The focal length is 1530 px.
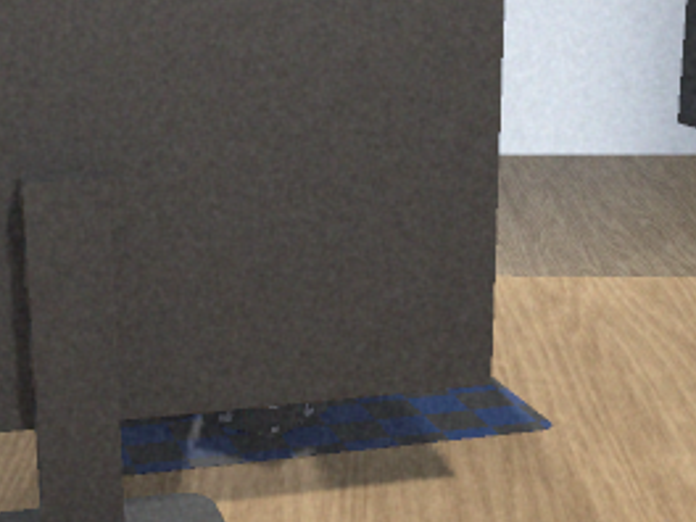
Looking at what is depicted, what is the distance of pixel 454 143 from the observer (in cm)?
106.9

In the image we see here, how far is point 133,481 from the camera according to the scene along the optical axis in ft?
3.974

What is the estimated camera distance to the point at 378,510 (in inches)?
45.62

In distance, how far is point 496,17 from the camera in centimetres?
105.6

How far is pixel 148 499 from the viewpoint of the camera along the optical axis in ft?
3.772

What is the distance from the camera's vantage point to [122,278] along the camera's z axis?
1.021 meters

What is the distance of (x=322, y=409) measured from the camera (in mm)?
1365

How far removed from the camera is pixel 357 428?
1.330 meters

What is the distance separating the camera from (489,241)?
1094 mm
